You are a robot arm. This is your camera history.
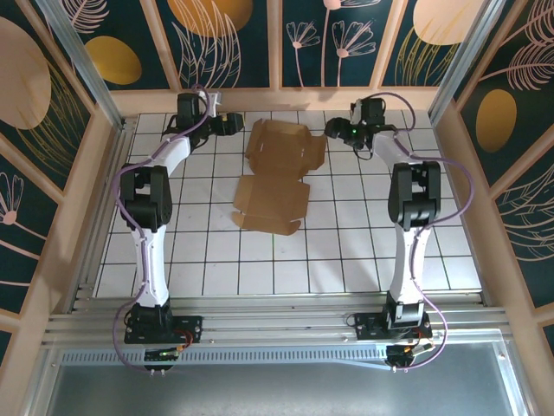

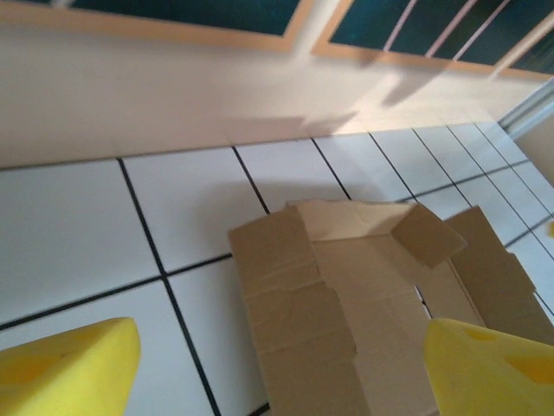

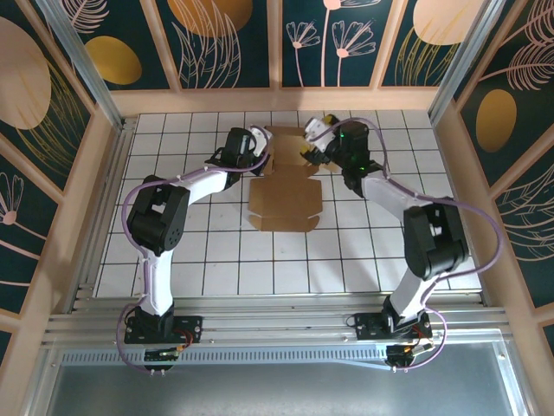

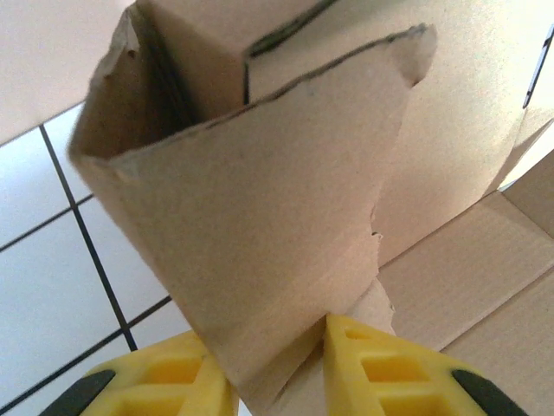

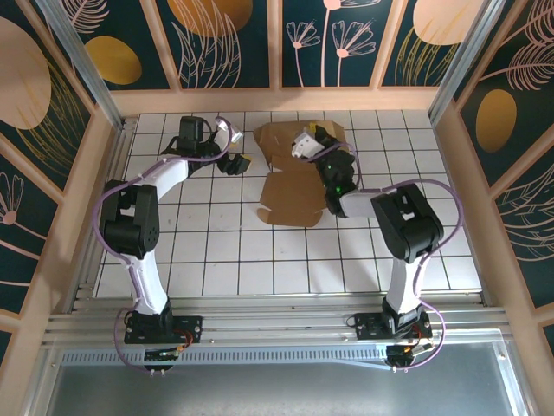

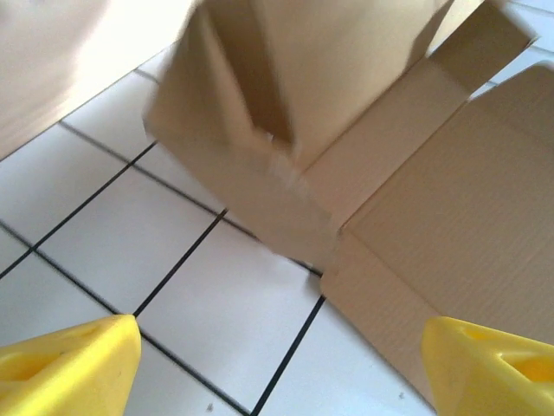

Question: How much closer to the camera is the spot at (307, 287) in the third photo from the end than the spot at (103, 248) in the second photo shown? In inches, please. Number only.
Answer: 5.7

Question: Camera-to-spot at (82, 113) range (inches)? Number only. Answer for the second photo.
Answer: 8.2

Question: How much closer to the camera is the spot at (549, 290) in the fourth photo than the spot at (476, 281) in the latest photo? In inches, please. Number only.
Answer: 2.5

